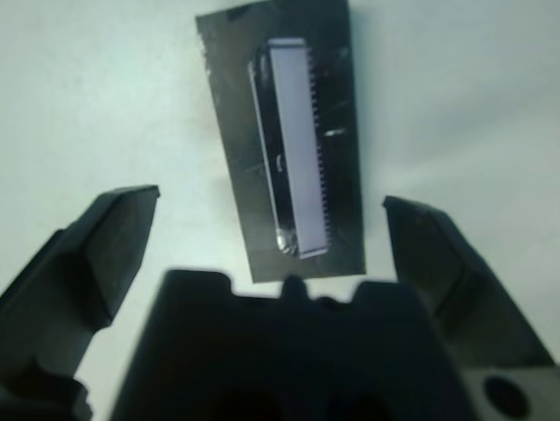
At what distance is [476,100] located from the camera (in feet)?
0.43

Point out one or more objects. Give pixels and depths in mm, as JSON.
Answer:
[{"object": "lid", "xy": [288, 141], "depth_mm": 118}]

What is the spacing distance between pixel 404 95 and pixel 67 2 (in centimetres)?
15.7

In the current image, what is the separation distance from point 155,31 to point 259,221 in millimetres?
97

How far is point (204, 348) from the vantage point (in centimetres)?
4.4

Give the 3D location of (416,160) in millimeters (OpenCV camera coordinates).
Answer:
(65, -24, 141)

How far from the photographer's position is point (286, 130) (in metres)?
0.12

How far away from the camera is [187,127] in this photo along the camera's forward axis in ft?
0.47

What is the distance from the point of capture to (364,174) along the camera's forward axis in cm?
14.5

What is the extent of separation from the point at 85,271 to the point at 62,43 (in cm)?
12.4

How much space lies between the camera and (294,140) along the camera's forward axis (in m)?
0.12

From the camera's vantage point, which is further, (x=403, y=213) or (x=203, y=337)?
(x=403, y=213)

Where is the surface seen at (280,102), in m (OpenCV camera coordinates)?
(0.000, -0.041, 0.114)

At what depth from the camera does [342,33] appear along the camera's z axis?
107mm

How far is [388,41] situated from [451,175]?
67 millimetres

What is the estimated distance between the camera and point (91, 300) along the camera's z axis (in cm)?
7.9

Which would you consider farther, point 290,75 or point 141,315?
point 141,315

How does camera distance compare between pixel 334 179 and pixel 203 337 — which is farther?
pixel 334 179
